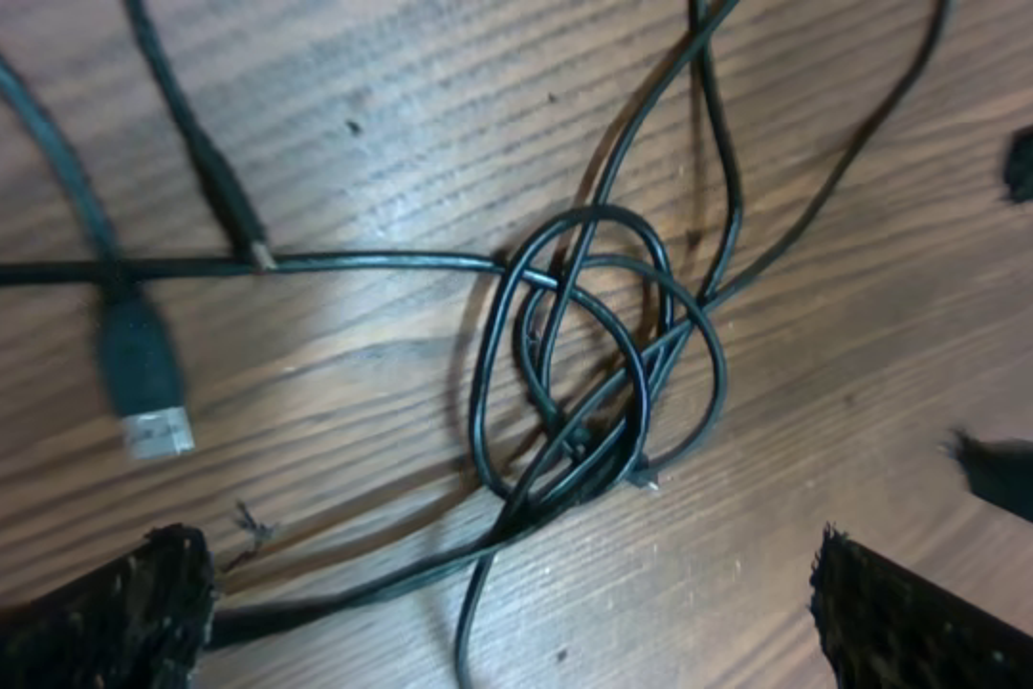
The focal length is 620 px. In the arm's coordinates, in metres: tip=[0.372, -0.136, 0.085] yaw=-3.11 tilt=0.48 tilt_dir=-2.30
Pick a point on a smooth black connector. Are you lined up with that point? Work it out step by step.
Smooth black connector: at (140, 366)
Spot straight below the gripper: (410, 423)
Gap right in the image ≈ -0.067 m
Gap up in the image ≈ 0.021 m
Image right, in the arm's axes = (cos(yaw), sin(yaw)) = (cos(-3.11), sin(-3.11)) = (-1.000, -0.032)
Image up, in the arm's axes = (-sin(yaw), cos(yaw)) = (0.032, -1.000)
Move = gap right × image right + gap up × image up = -0.067 × (-1.000, -0.032) + 0.021 × (0.032, -1.000) = (0.068, -0.019) m
Goal = tip + move = (0.372, -0.136) + (0.068, -0.019) = (0.440, -0.155) m
Distance to move = √(0.068² + (-0.019)²) = 0.071 m
Lined up (within 0.02 m)? 0.071 ≥ 0.02, so no
